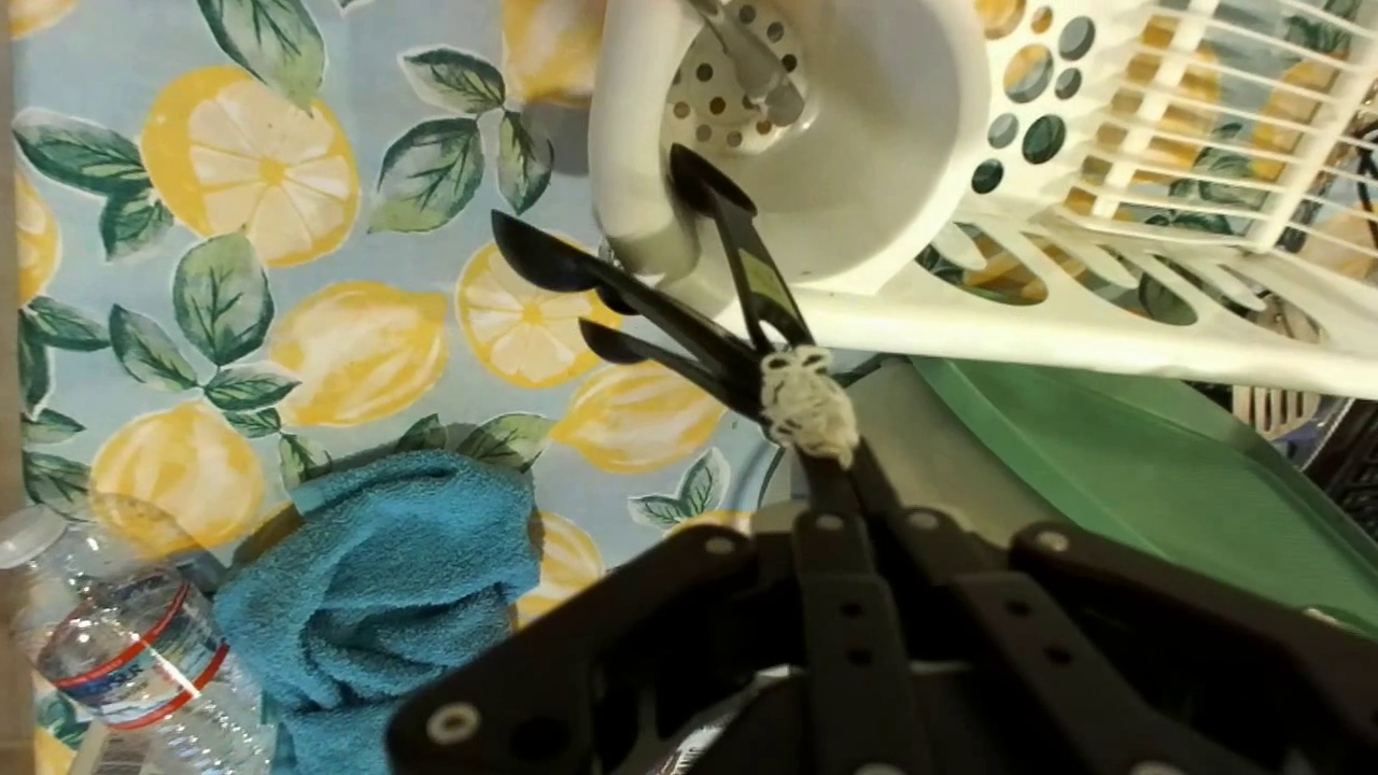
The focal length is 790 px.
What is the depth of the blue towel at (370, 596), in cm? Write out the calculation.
True span: about 16.0 cm
Endpoints: (275, 706), (486, 464)
Span in pixels = sqrt((486 - 275)^2 + (706 - 464)^2) = 321 px
Distance = focal length * true span / span in pixels = 790 * 16.0 / 321 = 39.4 cm
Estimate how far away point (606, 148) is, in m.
0.220
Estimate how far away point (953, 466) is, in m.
0.330
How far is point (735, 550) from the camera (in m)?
0.119
